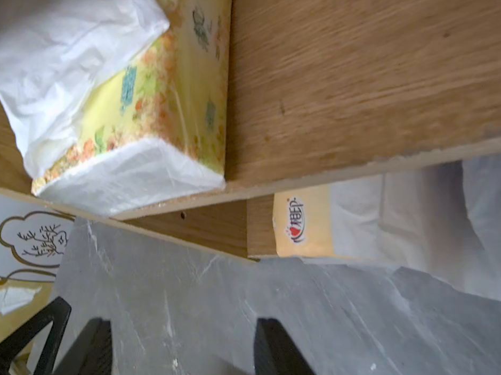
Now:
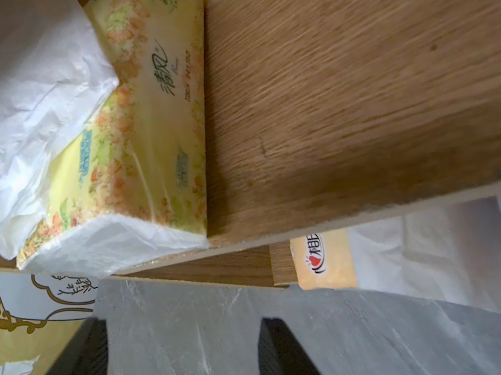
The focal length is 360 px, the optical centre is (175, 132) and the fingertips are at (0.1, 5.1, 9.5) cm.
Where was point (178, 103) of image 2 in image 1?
[210, 59]
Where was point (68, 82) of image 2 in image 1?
[113, 22]
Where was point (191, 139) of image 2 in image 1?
[218, 93]
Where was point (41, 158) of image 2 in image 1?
[83, 86]
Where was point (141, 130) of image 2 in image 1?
[182, 74]
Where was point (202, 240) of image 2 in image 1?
[220, 181]
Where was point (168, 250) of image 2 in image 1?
[185, 189]
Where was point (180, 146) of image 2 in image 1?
[210, 96]
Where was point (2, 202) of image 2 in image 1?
[34, 125]
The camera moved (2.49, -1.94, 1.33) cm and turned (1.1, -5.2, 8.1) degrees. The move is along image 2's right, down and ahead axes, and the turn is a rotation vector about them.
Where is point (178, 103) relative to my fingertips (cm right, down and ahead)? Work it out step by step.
Match in image 1: (210, 59)
Lens distortion: small
Corrected for the turn = (210, 59) rotated by (-1.1, 5.2, -8.1) degrees = (233, 59)
Shift in x = 233 - 178 = 55 px
Pixels from centre = 233 - 175 = 58 px
Depth = (focal length × move right - pixels from centre × move ahead) / shift = (360 × 2.49 - 58 × 1.33) / 55 = (896.4 - 77.14) / 55 = 819.26 / 55 = 14.9 cm
Right of the camera = (x - centre x) × depth / focal length = (178 - 175) × 14.9 / 360 = 0.1 cm
Down from the camera = (y - centre y) × depth / focal length = (103 - 132) × 14.9 / 360 = -1.2 cm
Offset = (right, down, depth) - fingertips = (0.1, -1.2, 14.9) - (0.1, 5.1, 9.5) = (0.0, -6.3, 5.4) cm
Between the fingers? no
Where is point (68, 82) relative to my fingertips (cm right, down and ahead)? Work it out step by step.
Match in image 1: (113, 22)
Lens distortion: small
Corrected for the turn = (113, 22) rotated by (-1.1, 5.2, -8.1) degrees = (132, 38)
Shift in x = 132 - 68 = 64 px
Pixels from centre = 132 - 175 = -43 px
Depth = (focal length × move right - pixels from centre × move ahead) / shift = (360 × 2.49 - (-43) × 1.33) / 64 = (896.4 - (-57.19)) / 64 = 953.59 / 64 = 14.9 cm
Right of the camera ≈ -4.5 cm
Down from the camera ≈ -1.9 cm
Offset = (right, down, depth) - fingertips = (-4.5, -1.9, 14.9) - (0.1, 5.1, 9.5) = (-4.6, -7.0, 5.4) cm
Between the fingers? no
